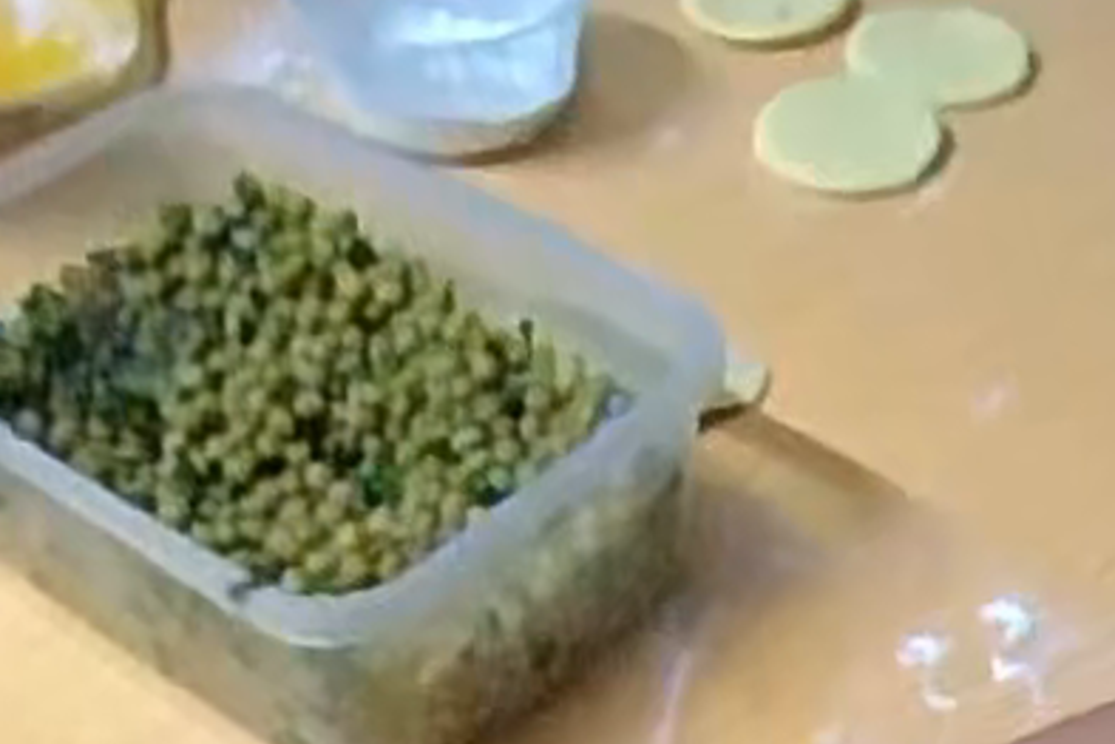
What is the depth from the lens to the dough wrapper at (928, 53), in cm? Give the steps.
Edge pixels: (844, 59), (1037, 59)
Physical size parallel to the image plane ≈ 7.7 cm
Apparent size = 1037 − 844 = 193 px
Focal length ≈ 2120 px
Distance = focal length × physical size / apparent size = 2120 × 7.7 / 193 = 84.6 cm
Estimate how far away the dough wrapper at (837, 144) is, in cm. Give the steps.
Edge pixels: (754, 122), (945, 153)
Physical size parallel to the image plane ≈ 7.3 cm
Apparent size = √((945 − 754)² + (153 − 122)²) = 193 px
Distance = focal length × physical size / apparent size = 2120 × 7.3 / 193 = 80.2 cm
